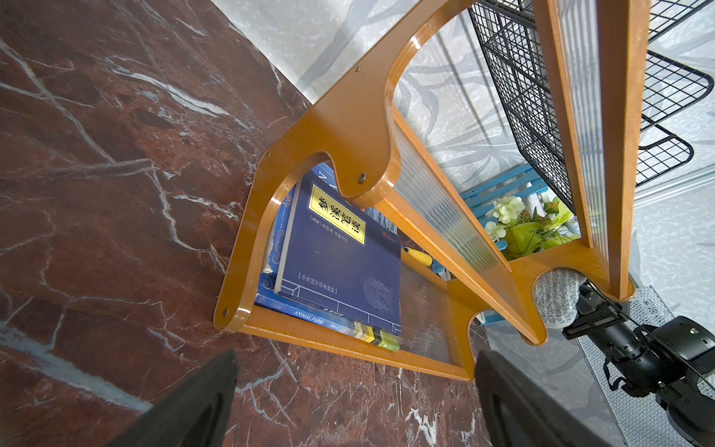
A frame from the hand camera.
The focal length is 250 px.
Which is nearest the camera out of the spot at pixel (x=506, y=425) and the spot at pixel (x=83, y=94)?
the spot at pixel (x=506, y=425)
In this picture, how far from the camera is the spot at pixel (x=308, y=399)?
23.4 cm
Using depth, how far is the spot at pixel (x=477, y=319) from the spot at pixel (x=83, y=94)?
85.7 cm
Estimate depth: the spot at pixel (x=330, y=46).
42.3 cm
How much greater is the camera distance to the spot at pixel (x=275, y=409) than to the spot at pixel (x=143, y=248)?
2.7 cm
Depth reading at the spot at pixel (x=477, y=319)?
73.1 cm
